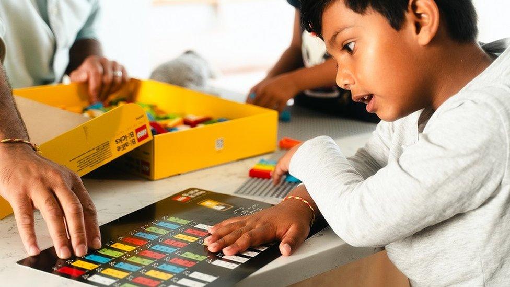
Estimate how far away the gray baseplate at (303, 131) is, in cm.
157.3
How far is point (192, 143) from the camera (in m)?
1.257
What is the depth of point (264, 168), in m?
1.197
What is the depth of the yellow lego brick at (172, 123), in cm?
134.7
